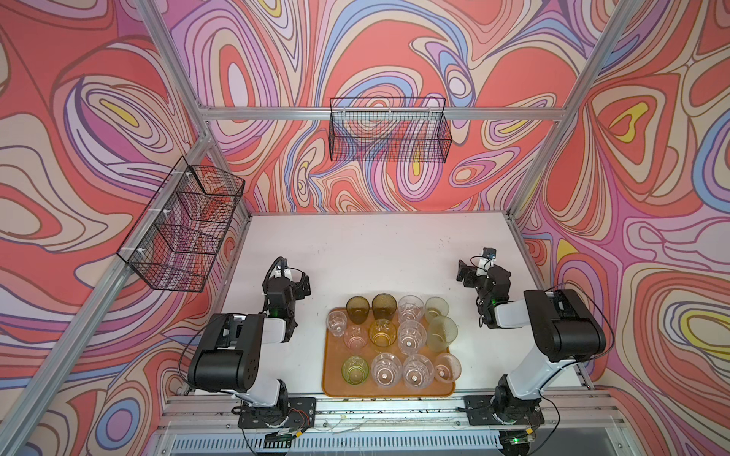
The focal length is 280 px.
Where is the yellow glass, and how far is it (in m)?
(383, 333), 0.879 m
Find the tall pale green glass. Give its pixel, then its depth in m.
(441, 331), 0.876 m
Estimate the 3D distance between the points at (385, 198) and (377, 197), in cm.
3.5
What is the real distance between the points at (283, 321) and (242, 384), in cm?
24.4
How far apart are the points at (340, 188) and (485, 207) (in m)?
0.661
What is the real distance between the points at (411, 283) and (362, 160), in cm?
50.2
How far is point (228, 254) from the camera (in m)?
1.130
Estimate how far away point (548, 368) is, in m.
0.538
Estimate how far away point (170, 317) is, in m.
0.796
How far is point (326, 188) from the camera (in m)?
1.175
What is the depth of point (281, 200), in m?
1.215
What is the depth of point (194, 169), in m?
0.833
